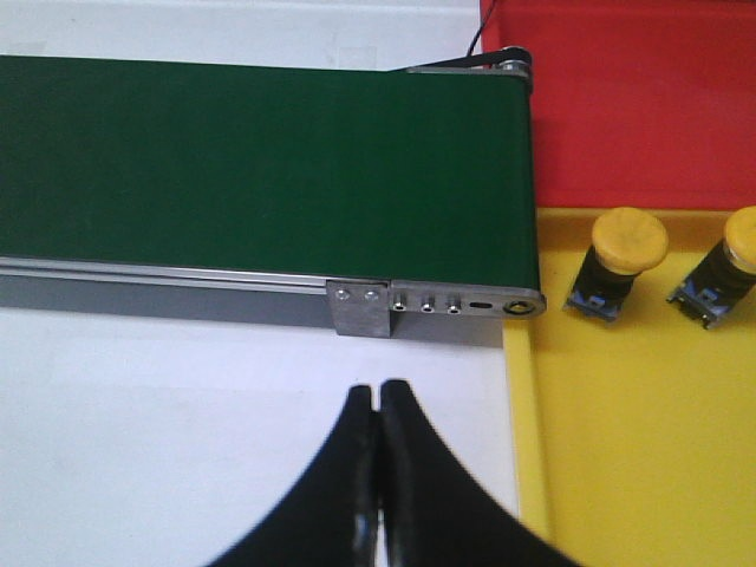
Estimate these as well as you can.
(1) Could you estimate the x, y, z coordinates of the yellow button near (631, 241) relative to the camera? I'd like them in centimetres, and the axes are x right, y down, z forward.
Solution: (13.1, -1.4, 29.8)
